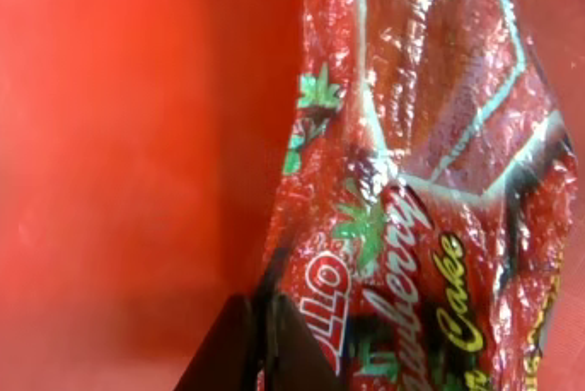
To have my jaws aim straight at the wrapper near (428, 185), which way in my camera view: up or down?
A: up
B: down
A

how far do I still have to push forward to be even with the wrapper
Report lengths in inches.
0.4 inches.

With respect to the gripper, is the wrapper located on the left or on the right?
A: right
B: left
A

